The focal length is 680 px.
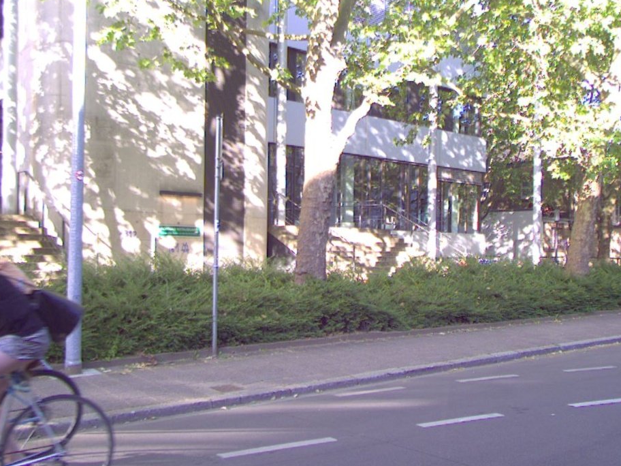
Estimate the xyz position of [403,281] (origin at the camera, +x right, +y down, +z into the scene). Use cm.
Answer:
(185, 92, 1346)

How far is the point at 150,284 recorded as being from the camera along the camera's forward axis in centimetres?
1000

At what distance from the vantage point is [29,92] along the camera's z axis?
16.9 m

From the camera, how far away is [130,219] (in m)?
17.2

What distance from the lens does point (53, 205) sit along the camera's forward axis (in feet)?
54.2

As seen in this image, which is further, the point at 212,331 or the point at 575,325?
the point at 575,325

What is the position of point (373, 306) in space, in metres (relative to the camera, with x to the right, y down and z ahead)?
(1.07, 1.21, 11.49)

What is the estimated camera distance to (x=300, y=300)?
10777 mm

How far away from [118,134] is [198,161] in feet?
7.68

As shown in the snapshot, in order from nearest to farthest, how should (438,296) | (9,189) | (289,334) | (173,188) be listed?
(289,334)
(438,296)
(9,189)
(173,188)

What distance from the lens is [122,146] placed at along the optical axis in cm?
1706

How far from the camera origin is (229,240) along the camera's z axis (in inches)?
751

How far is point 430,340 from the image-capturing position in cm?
1108

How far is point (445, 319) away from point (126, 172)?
895 centimetres

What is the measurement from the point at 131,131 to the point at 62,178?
6.69 ft

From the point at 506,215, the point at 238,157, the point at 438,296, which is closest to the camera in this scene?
the point at 438,296

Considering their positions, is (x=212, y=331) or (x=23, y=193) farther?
(x=23, y=193)

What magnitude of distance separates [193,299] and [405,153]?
22266 millimetres

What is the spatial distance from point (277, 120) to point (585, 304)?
35.0 feet

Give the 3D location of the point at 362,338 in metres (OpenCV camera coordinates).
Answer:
(0.85, 1.66, 10.98)

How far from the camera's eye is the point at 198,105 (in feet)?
60.7

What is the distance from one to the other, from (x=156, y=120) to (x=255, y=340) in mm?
9463

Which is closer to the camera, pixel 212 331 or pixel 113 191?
pixel 212 331
